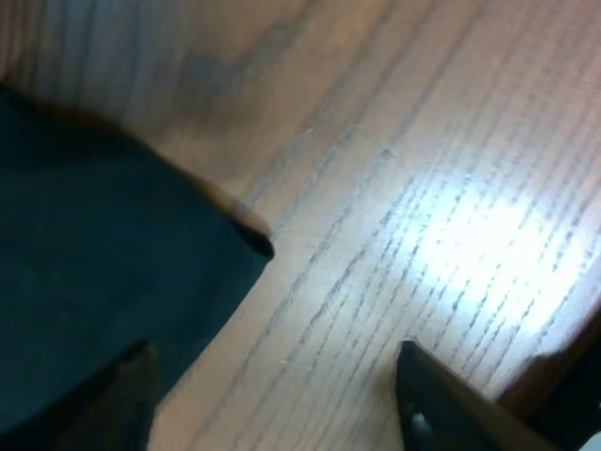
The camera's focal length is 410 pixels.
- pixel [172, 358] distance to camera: 18.7 cm
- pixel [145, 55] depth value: 14.3 cm
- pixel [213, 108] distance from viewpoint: 15.0 cm
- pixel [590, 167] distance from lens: 16.1 cm
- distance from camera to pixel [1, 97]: 14.6 cm
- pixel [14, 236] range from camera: 16.4 cm
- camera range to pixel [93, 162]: 15.5 cm
